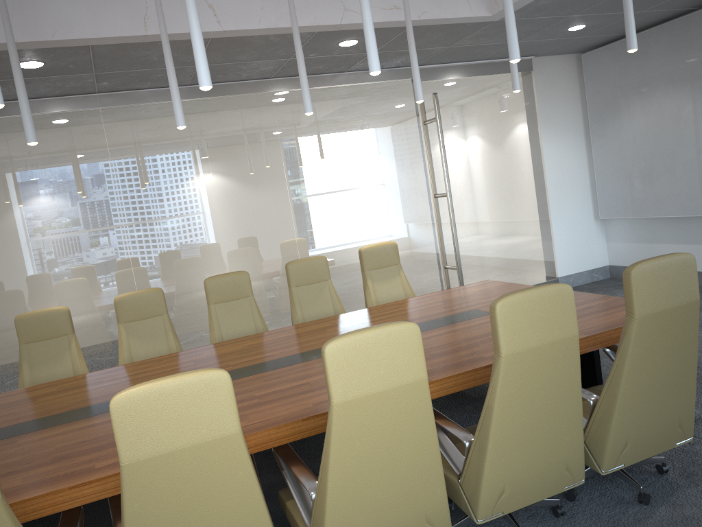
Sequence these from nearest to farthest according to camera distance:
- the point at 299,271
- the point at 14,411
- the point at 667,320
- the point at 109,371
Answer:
the point at 667,320 < the point at 14,411 < the point at 109,371 < the point at 299,271

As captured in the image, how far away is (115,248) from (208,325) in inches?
55.2

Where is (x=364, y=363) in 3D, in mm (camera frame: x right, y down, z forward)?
(54, 403, 2457)

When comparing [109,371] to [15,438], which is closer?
[15,438]

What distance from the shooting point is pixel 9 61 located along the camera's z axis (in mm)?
5125

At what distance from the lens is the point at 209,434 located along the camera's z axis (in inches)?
88.4

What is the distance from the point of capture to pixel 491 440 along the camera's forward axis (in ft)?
9.29

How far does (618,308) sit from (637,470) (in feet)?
3.47

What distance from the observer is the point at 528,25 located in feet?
22.6

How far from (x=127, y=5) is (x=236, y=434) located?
402cm

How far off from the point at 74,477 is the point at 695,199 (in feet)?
25.4

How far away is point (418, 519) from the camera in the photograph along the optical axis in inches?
110

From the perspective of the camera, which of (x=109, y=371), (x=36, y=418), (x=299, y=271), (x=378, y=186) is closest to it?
(x=36, y=418)

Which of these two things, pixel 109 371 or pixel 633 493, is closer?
pixel 633 493

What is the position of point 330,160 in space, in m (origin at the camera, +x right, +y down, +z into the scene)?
(-0.27, -1.33, 7.86)

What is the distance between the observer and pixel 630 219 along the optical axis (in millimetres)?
9074

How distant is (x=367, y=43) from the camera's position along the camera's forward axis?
3553mm

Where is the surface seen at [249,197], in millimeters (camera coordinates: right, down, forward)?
(-1250, -809, 7514)

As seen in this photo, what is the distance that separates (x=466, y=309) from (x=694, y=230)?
4.91 meters

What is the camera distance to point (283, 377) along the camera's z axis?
382cm

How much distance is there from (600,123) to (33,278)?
7.86 meters

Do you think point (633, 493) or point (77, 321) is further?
point (77, 321)

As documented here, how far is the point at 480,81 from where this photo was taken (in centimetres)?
864
